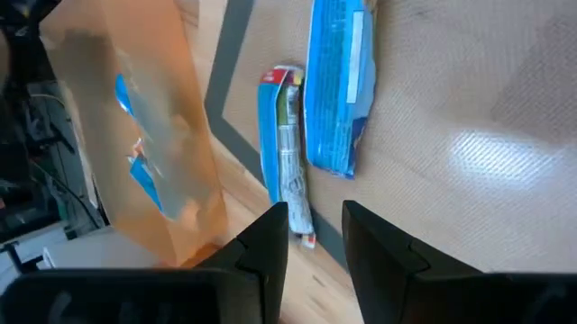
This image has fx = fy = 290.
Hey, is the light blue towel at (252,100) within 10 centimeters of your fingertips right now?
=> not in the image
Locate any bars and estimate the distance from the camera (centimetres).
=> (311,117), 17.9 centimeters
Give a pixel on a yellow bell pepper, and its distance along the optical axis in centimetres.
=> no yellow bell pepper in view
